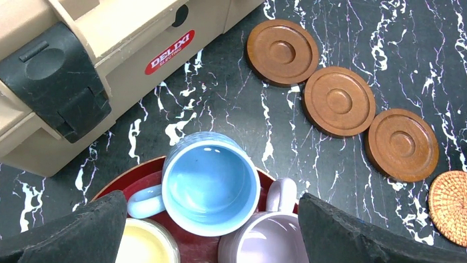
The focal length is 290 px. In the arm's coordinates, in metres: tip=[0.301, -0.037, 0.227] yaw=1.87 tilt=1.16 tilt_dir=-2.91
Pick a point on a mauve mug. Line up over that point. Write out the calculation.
Mauve mug: pixel (261, 253)
Going straight down, the gripper lands at: (193, 219)
Offset right in the image ≈ 0.084 m
Offset up in the image ≈ -0.034 m
Image right, in the arm's axes = (cos(yaw), sin(yaw)) = (cos(1.87), sin(1.87)) = (-0.295, 0.956)
Image up, in the arm's axes = (-sin(yaw), cos(yaw)) = (-0.956, -0.295)
Move = offset right × image right + offset up × image up = 0.084 × (-0.295, 0.956) + (-0.034) × (-0.956, -0.295) = (0.008, 0.090) m
Goal = tip + move = (0.301, -0.037) + (0.008, 0.090) = (0.309, 0.053) m
Length of the move = √(0.008² + 0.090²) = 0.090 m
Lined up before the move (within 0.02 m)? 0.090 ≥ 0.02, so no
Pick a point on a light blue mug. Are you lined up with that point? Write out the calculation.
Light blue mug: pixel (208, 191)
Going straight down, the gripper lands at: (193, 219)
Offset right in the image ≈ 0.019 m
Offset up in the image ≈ 0.035 m
Image right, in the arm's axes = (cos(yaw), sin(yaw)) = (cos(1.87), sin(1.87)) = (-0.295, 0.956)
Image up, in the arm's axes = (-sin(yaw), cos(yaw)) = (-0.956, -0.295)
Move = offset right × image right + offset up × image up = 0.019 × (-0.295, 0.956) + 0.035 × (-0.956, -0.295) = (-0.039, 0.008) m
Goal = tip + move = (0.301, -0.037) + (-0.039, 0.008) = (0.262, -0.029) m
Length of the move = √((-0.039)² + 0.008²) = 0.040 m
Lined up (within 0.02 m)? 0.040 ≥ 0.02, so no
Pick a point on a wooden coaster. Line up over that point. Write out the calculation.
Wooden coaster: pixel (340, 103)
Going straight down, the gripper lands at: (193, 219)
Offset right in the image ≈ 0.213 m
Offset up in the image ≈ 0.172 m
Image right, in the arm's axes = (cos(yaw), sin(yaw)) = (cos(1.87), sin(1.87)) = (-0.295, 0.956)
Image up, in the arm's axes = (-sin(yaw), cos(yaw)) = (-0.956, -0.295)
Move = offset right × image right + offset up × image up = 0.213 × (-0.295, 0.956) + 0.172 × (-0.956, -0.295) = (-0.227, 0.153) m
Goal = tip + move = (0.301, -0.037) + (-0.227, 0.153) = (0.074, 0.116) m
Length of the move = √((-0.227)² + 0.153²) = 0.274 m
Lined up before the move (within 0.02 m)? 0.274 ≥ 0.02, so no
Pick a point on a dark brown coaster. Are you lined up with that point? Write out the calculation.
Dark brown coaster: pixel (282, 53)
Going straight down, the gripper lands at: (193, 219)
Offset right in the image ≈ 0.131 m
Offset up in the image ≈ 0.249 m
Image right, in the arm's axes = (cos(yaw), sin(yaw)) = (cos(1.87), sin(1.87)) = (-0.295, 0.956)
Image up, in the arm's axes = (-sin(yaw), cos(yaw)) = (-0.956, -0.295)
Move = offset right × image right + offset up × image up = 0.131 × (-0.295, 0.956) + 0.249 × (-0.956, -0.295) = (-0.277, 0.052) m
Goal = tip + move = (0.301, -0.037) + (-0.277, 0.052) = (0.024, 0.015) m
Length of the move = √((-0.277)² + 0.052²) = 0.282 m
Lined up (within 0.02 m)? 0.282 ≥ 0.02, so no
